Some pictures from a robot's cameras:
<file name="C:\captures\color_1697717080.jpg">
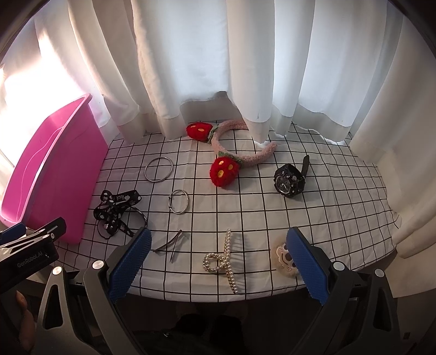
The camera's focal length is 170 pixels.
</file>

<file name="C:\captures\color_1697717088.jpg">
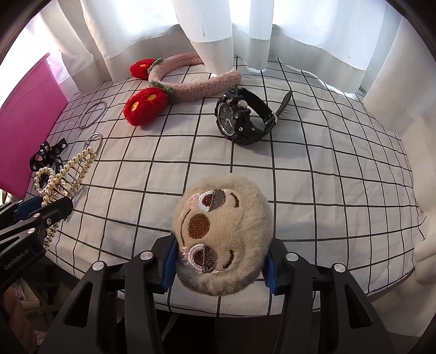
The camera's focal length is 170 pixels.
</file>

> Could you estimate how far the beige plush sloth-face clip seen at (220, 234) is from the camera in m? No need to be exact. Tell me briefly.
Somewhere near 0.08 metres.
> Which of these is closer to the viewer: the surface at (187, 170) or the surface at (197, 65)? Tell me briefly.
The surface at (187, 170) is closer to the camera.
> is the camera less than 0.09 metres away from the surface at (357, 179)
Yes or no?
No.
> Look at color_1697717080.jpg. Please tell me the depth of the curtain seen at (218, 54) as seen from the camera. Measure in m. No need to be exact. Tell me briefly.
0.31 metres, roughly.
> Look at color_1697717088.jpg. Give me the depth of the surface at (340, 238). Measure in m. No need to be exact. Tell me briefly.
Its depth is about 0.15 metres.
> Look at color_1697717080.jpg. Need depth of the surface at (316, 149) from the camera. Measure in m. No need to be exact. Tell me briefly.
Depth: 0.41 metres.
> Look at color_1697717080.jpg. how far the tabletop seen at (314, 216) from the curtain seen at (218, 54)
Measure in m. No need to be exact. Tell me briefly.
Approximately 0.42 metres.
